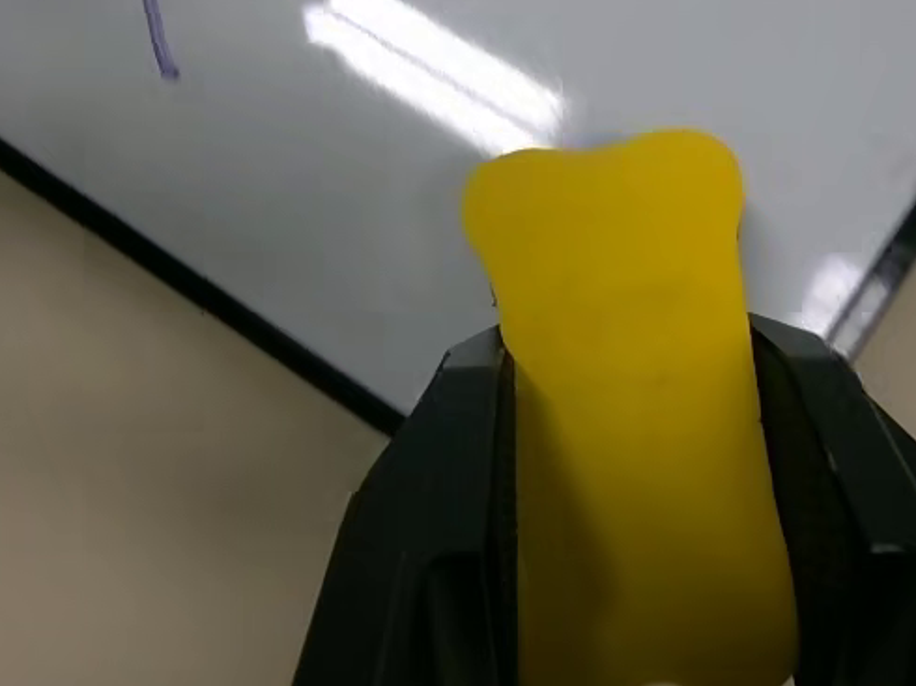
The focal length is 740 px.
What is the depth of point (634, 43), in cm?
11.8
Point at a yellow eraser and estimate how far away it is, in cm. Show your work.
Position in the image: (651, 554)
Opposite edges: (597, 148), (662, 680)
Span in the image = √((662 - 597)² + (680 - 148)²) = 536 px
Real span ≈ 6.4 cm
Depth = focal length × real span / span in the image = 740 × 6.4 / 536 = 8.8 cm
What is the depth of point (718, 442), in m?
0.08
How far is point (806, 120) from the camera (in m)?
0.11
